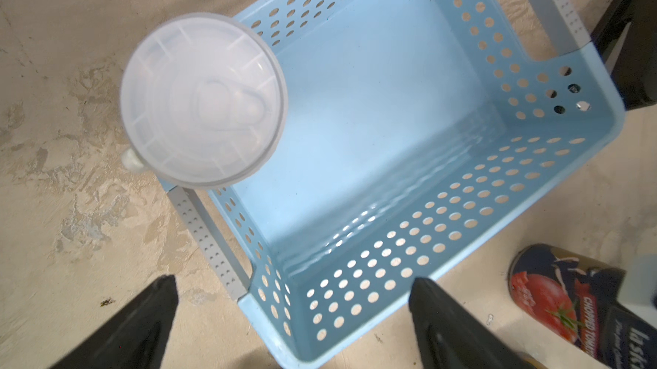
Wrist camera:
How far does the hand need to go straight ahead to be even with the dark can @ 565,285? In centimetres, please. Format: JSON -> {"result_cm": 8.6}
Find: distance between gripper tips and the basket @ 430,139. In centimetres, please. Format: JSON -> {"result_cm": 21.6}
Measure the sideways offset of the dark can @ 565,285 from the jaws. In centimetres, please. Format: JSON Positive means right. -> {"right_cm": 24.4}
